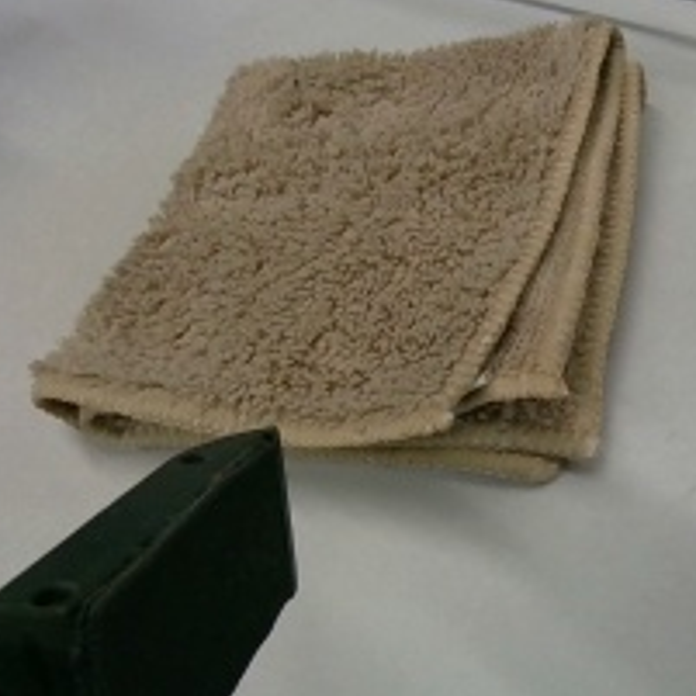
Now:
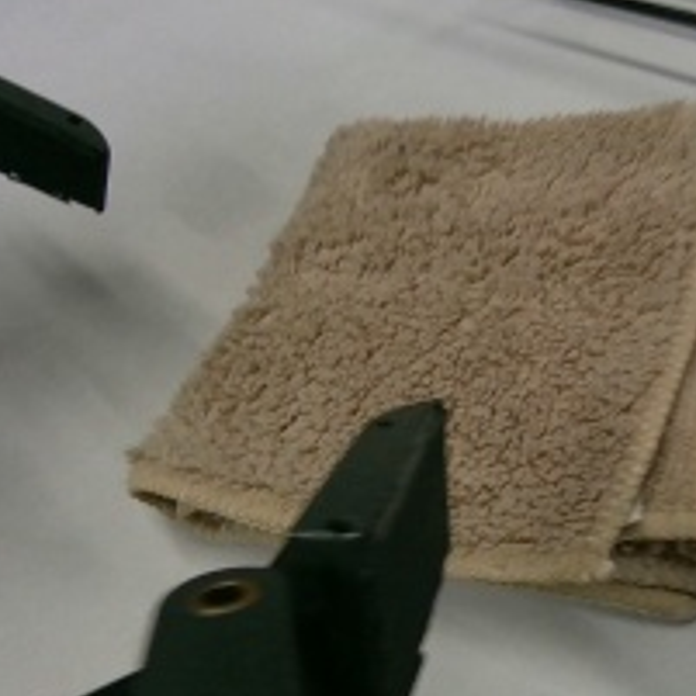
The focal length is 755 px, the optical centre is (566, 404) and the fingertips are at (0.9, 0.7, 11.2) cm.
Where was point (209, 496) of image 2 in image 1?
[106, 397]
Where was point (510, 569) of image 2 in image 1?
[369, 432]
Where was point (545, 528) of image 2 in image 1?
[402, 396]
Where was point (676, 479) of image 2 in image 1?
[523, 349]
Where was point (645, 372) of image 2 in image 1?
[503, 261]
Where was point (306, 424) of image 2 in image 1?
[198, 330]
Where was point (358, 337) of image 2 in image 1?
[249, 252]
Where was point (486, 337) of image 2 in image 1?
[365, 244]
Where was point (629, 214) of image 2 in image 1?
[500, 128]
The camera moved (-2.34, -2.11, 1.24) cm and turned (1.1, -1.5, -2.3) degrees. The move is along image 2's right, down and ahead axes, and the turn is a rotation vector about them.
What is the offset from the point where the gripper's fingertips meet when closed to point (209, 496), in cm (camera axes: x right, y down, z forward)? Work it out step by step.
Same point in image 1: (106, 397)
Lens distortion: small
Without the rotation = (106, 397) rotated by (-1.1, 1.5, 2.3) degrees = (133, 394)
Disparity in y = 394 − 496 = -102 px
Pixels from centre = 394 − 404 = -10 px
Depth = (focal length × move down − pixels from centre × move ahead) / disparity = (755 × (-2.11) − (-10) × 1.24) / (-102) = (-1593.05 − (-12.4)) / (-102) = -1580.65 / (-102) = 15.5 cm
Right of the camera = (x − centre x) × depth / focal length = (209 − 566) × 15.5 / 755 = -7.3 cm
Down from the camera = (y − centre y) × depth / focal length = (496 − 404) × 15.5 / 755 = 1.9 cm
Offset = (right, down, depth) − fingertips = (-7.3, 1.9, 15.5) − (0.9, 0.7, 11.2) = (-8.2, 1.2, 4.3) cm
Between the fingers? no
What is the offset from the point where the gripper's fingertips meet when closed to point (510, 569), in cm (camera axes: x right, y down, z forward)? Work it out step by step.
Same point in image 1: (369, 432)
Lens distortion: small
Without the rotation = (369, 432) rotated by (-1.1, 1.5, 2.3) degrees = (389, 439)
Disparity in y = 439 − 569 = -130 px
Pixels from centre = 439 − 404 = 35 px
Depth = (focal length × move down − pixels from centre × move ahead) / disparity = (755 × (-2.11) − 35 × 1.24) / (-130) = (-1593.05 − 43.4) / (-130) = -1636.45 / (-130) = 12.6 cm
Right of the camera = (x − centre x) × depth / focal length = (510 − 566) × 12.6 / 755 = -0.9 cm
Down from the camera = (y − centre y) × depth / focal length = (569 − 404) × 12.6 / 755 = 2.8 cm
Offset = (right, down, depth) − fingertips = (-0.9, 2.8, 12.6) − (0.9, 0.7, 11.2) = (-1.8, 2.1, 1.4) cm
Between the fingers? no
